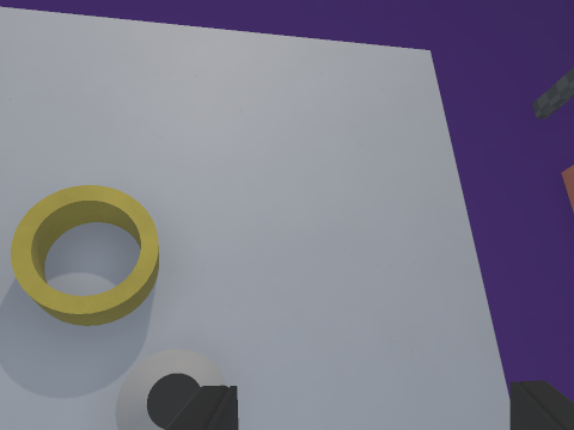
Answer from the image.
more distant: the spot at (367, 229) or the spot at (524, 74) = spot at (524, 74)
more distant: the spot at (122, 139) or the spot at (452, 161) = spot at (452, 161)
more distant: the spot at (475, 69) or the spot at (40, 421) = spot at (475, 69)
